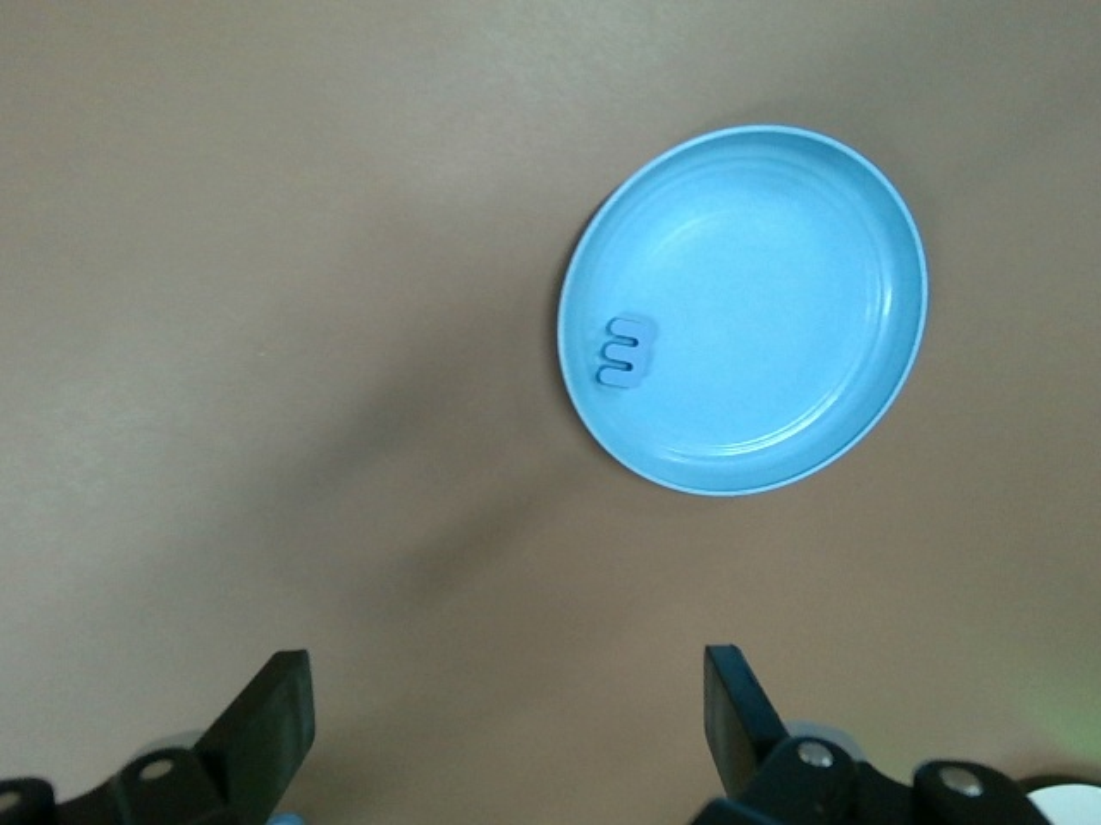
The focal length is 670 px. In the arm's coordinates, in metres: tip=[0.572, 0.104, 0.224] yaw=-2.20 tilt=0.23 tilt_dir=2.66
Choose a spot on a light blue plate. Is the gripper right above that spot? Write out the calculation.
Light blue plate: pixel (747, 291)
Going straight down, the gripper lands at: (516, 384)
Gap right in the image ≈ 0.128 m
Gap up in the image ≈ 0.051 m
Image right, in the arm's axes = (cos(yaw), sin(yaw)) = (cos(-2.20), sin(-2.20)) = (-0.589, -0.808)
Image up, in the arm's axes = (-sin(yaw), cos(yaw)) = (0.808, -0.589)
Move = gap right × image right + gap up × image up = 0.128 × (-0.589, -0.808) + 0.051 × (0.808, -0.589) = (-0.034, -0.133) m
Target = tip + move = (0.572, 0.104) + (-0.034, -0.133) = (0.538, -0.029) m
Distance to move = √((-0.034)² + (-0.133)²) = 0.137 m
Lined up (within 0.02 m)? 0.137 ≥ 0.02, so no
